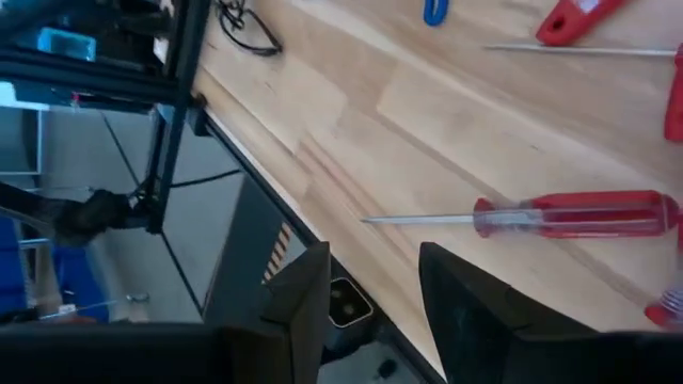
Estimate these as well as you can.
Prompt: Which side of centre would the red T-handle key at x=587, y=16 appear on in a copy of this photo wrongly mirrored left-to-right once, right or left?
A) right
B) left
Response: B

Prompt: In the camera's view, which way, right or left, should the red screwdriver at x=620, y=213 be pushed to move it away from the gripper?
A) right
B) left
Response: A

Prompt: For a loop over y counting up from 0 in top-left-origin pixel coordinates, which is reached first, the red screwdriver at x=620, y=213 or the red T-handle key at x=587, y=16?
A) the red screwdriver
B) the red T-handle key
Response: B

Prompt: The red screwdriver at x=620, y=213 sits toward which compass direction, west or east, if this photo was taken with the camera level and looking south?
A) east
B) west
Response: B

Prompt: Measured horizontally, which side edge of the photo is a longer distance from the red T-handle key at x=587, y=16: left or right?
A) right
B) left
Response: B

